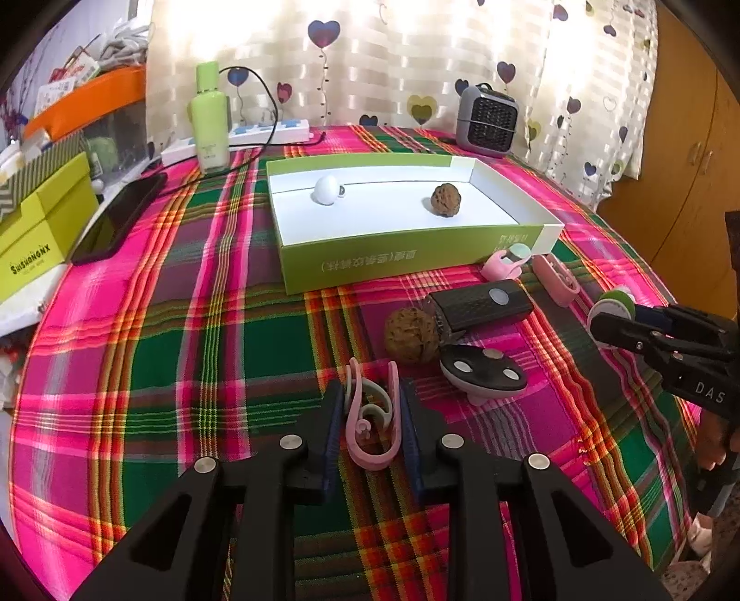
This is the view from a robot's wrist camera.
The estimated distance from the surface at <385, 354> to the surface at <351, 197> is 17 centimetres.
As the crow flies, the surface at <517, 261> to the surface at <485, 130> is 38 centimetres.
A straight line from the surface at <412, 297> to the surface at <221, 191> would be 24 centimetres long.
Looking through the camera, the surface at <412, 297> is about 18 centimetres away.
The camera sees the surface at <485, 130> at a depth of 40 centimetres.
